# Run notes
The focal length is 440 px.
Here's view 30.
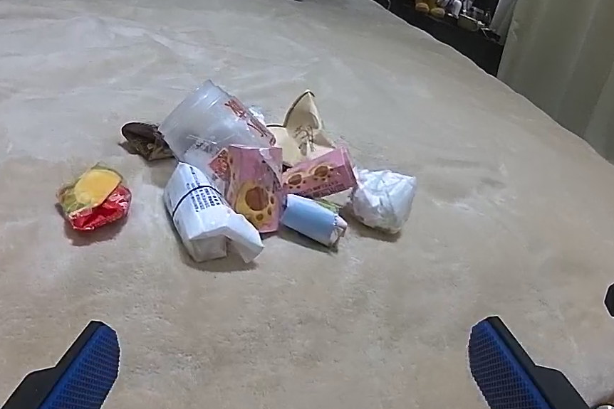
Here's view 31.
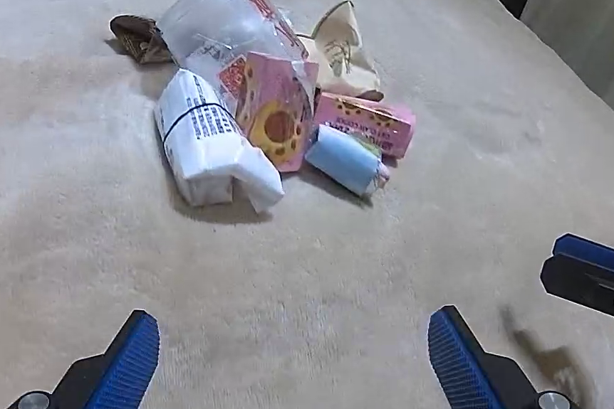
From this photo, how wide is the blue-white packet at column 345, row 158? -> 3 cm
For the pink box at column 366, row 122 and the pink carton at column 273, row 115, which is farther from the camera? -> The pink box
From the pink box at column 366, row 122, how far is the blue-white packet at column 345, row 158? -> 5 cm
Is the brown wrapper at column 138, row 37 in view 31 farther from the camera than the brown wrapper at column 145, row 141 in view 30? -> No
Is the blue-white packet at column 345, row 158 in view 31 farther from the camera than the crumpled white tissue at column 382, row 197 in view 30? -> No
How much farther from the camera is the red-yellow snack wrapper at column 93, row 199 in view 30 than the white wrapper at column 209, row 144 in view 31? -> 7 cm
